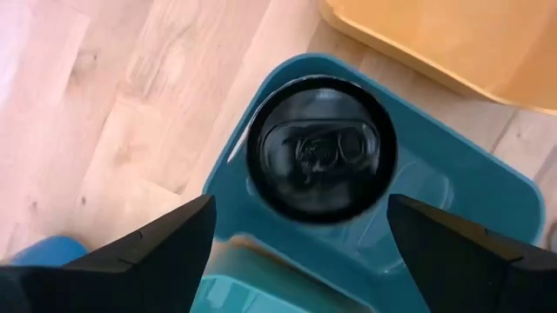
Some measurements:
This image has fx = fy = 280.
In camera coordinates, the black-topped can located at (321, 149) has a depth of 100 millimetres.
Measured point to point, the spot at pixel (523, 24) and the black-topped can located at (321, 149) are 255 millimetres apart.
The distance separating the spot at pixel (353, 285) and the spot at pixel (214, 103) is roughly 200 millimetres.
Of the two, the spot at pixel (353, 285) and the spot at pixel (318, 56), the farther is the spot at pixel (353, 285).
